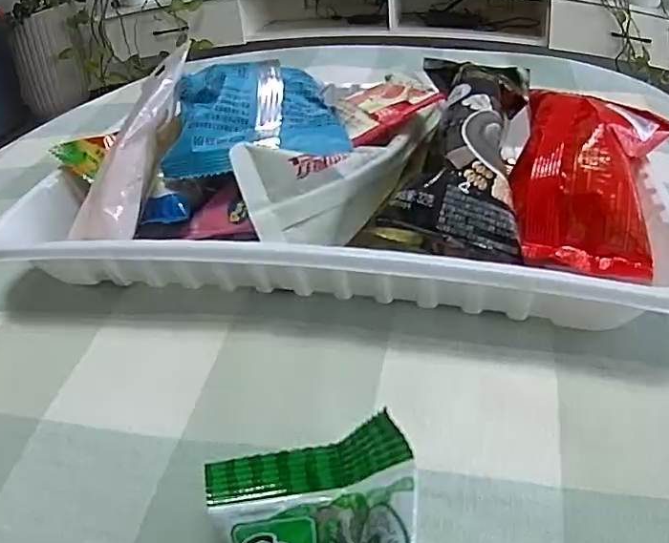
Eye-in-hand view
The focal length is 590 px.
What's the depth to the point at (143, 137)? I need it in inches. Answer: 9.5 in
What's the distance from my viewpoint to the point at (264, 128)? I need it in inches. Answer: 9.3 in
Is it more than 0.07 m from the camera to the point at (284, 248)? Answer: yes
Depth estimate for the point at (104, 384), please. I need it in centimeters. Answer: 18.0 cm
